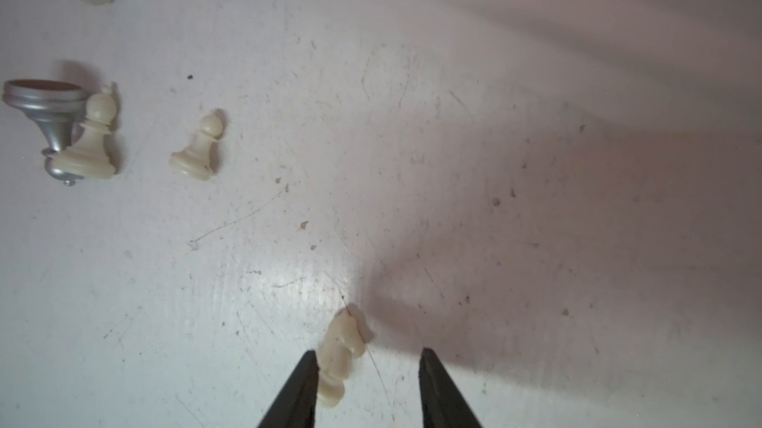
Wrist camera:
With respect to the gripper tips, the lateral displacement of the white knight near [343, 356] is 12 mm left.
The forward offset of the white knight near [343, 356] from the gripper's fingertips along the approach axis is 15 mm.
